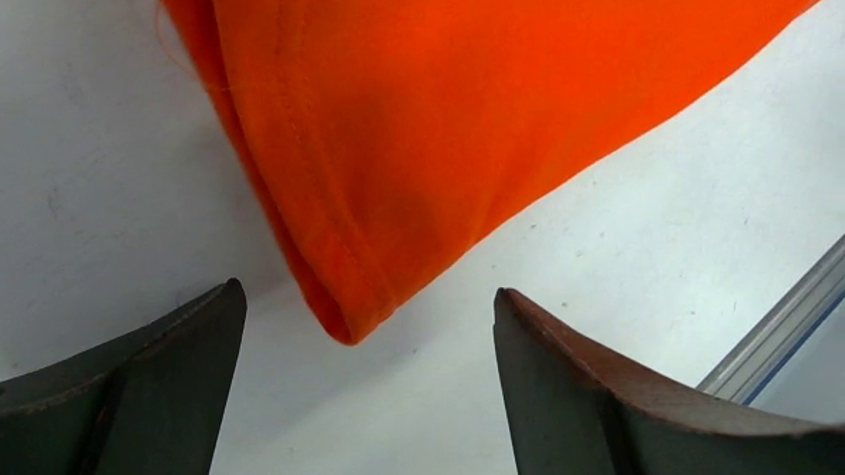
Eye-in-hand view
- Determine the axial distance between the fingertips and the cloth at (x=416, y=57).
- Something like 5 cm.
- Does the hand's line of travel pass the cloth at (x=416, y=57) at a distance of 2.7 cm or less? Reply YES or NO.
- NO
